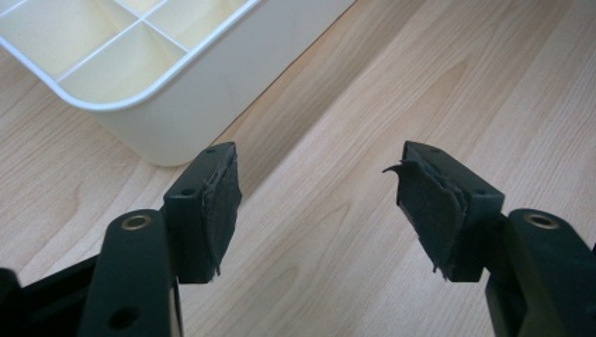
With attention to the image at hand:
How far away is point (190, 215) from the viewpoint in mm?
75

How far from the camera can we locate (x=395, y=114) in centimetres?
20.8

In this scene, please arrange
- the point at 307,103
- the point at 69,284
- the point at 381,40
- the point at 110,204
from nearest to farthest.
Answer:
1. the point at 69,284
2. the point at 110,204
3. the point at 307,103
4. the point at 381,40

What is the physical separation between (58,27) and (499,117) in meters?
0.295

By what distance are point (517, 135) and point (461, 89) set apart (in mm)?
48

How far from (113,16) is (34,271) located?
15.8cm

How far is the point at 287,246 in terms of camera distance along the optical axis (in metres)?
0.174

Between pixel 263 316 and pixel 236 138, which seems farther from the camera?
pixel 236 138

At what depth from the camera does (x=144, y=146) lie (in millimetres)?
155

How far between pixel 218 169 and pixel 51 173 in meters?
0.163

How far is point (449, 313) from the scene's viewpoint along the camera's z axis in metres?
0.162

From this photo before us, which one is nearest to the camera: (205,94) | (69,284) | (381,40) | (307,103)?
(69,284)

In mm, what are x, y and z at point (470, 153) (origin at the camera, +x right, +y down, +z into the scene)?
(112, -10, 198)

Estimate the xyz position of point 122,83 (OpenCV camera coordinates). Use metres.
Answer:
(-0.104, -0.051, 0.180)

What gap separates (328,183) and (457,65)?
13.6 centimetres

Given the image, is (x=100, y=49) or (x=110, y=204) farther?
(x=110, y=204)

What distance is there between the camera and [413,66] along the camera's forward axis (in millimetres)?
223

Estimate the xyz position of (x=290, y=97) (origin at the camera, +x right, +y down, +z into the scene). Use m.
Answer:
(-0.006, -0.049, 0.211)

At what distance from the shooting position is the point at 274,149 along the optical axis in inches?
7.72

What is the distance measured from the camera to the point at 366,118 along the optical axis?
0.206 m

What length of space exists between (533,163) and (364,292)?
0.458 ft

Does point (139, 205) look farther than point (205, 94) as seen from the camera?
Yes

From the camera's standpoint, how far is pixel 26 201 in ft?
0.594
